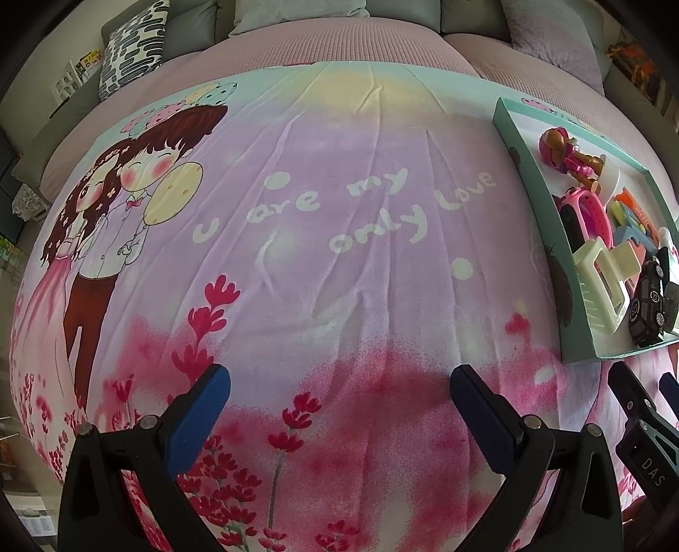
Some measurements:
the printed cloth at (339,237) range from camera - 14.6 cm.
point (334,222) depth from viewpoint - 15.0 cm.
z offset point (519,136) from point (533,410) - 3.6 cm.
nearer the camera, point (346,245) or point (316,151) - Point (346,245).
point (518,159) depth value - 14.8 cm.
